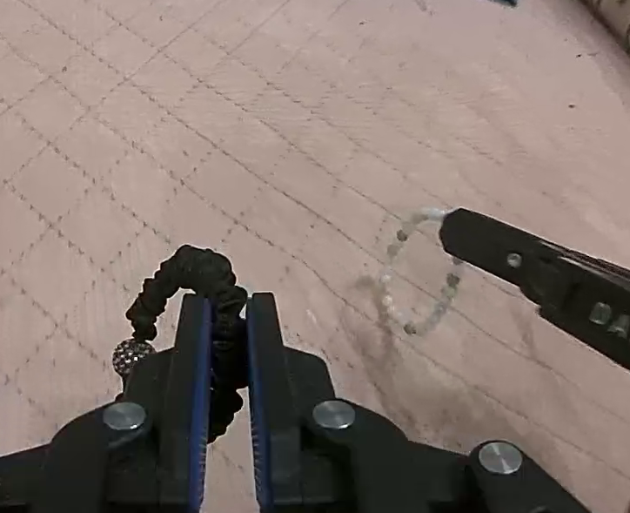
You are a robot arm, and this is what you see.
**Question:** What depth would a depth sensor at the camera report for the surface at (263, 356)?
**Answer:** 99 mm.

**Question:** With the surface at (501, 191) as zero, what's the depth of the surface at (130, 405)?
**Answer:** -264 mm.

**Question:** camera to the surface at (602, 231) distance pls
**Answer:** 364 mm.

